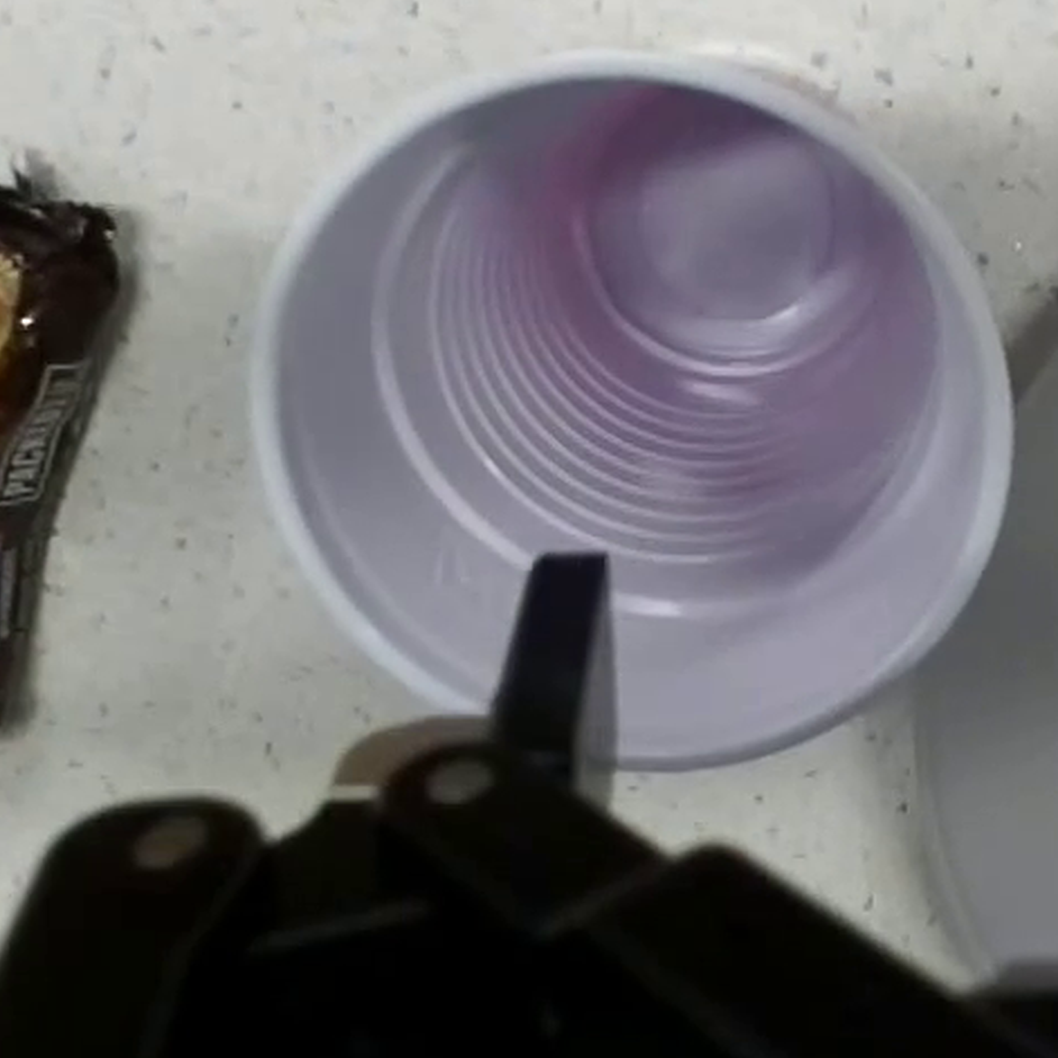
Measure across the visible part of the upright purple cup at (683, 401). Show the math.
Actual span ≈ 9.2 cm
Edge pixels: (284, 531), (985, 303)
Span in the image = √((985 − 284)² + (531 − 303)²) = 737 px
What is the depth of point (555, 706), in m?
0.127
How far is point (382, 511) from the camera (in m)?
0.223
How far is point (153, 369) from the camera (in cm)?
33.2
